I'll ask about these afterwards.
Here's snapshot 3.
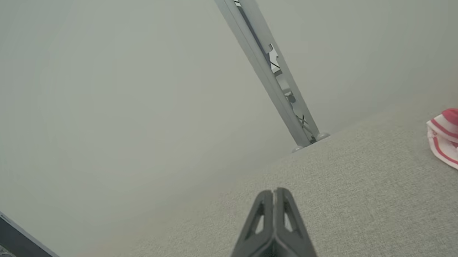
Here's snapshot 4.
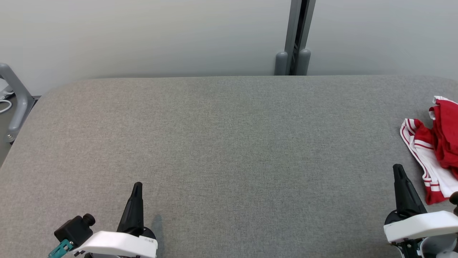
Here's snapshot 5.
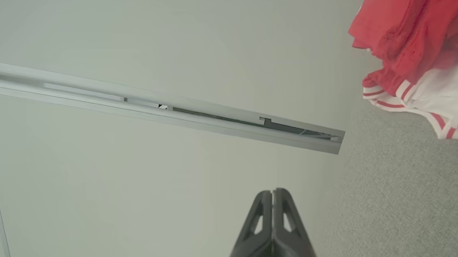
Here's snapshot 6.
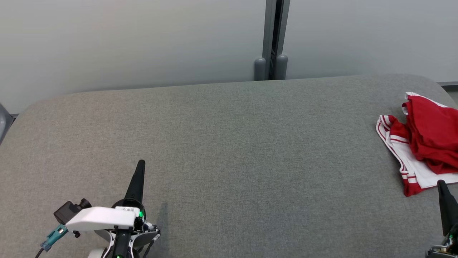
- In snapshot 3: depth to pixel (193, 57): 69.5 centimetres
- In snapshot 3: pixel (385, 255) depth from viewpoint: 17.4 centimetres
